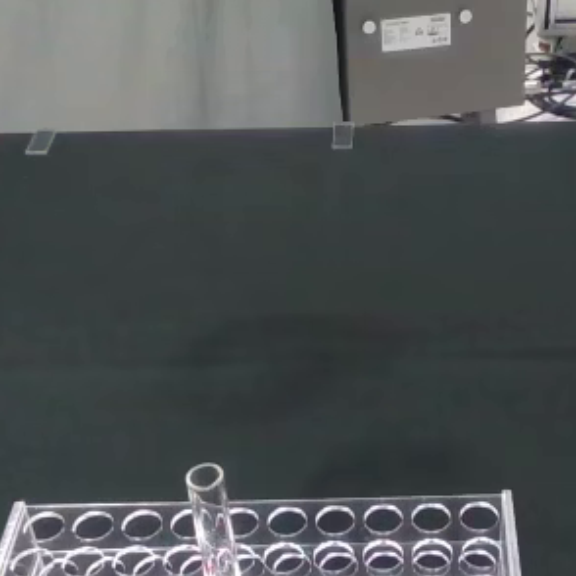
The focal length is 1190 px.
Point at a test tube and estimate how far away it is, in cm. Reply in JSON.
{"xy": [204, 480], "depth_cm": 52.1}
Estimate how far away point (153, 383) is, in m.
0.79
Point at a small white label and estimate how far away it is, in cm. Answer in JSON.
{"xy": [432, 30], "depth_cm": 208.6}
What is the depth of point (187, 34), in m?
1.59
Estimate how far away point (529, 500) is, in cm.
70.4
